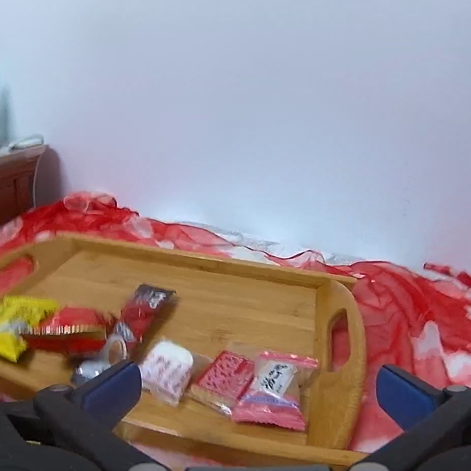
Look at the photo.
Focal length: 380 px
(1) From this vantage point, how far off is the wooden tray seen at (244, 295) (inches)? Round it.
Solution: Looks like 16 in.
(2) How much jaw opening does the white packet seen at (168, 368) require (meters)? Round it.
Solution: The white packet seen at (168, 368): about 0.04 m.
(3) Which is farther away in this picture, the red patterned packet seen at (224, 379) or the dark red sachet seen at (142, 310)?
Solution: My answer is the dark red sachet.
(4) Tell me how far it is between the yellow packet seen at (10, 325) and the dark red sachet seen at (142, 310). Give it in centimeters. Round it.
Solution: 12 cm or so.
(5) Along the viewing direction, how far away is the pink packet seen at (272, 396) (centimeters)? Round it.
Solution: The camera is 24 cm from the pink packet seen at (272, 396).
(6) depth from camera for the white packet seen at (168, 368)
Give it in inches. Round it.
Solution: It's about 10 in away.
